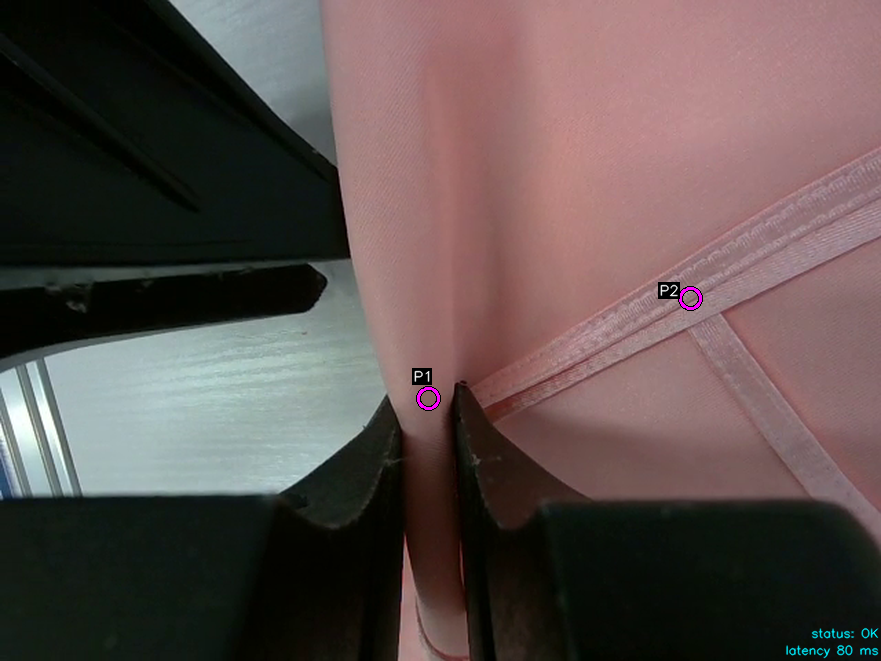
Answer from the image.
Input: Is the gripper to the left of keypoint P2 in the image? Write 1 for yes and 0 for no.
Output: 1
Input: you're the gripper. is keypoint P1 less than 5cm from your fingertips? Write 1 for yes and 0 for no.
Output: 1
